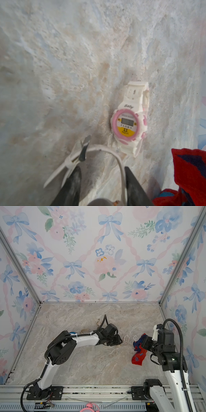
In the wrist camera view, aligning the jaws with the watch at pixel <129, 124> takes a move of 2.3 centimetres right and 2.9 centimetres up.
